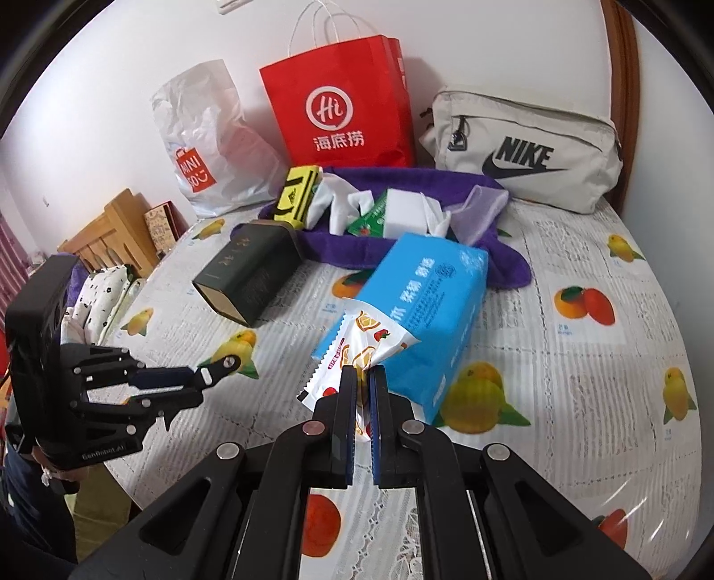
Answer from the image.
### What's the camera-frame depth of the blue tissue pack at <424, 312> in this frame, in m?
About 0.191 metres.

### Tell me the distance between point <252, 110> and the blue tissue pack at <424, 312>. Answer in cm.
roughly 61.9 centimetres

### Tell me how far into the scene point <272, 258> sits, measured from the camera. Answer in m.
The camera is 0.297 metres from point <272, 258>.

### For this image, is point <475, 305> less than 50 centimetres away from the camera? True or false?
True

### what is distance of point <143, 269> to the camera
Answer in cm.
Around 84.7 centimetres.

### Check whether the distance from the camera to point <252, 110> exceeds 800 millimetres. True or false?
False

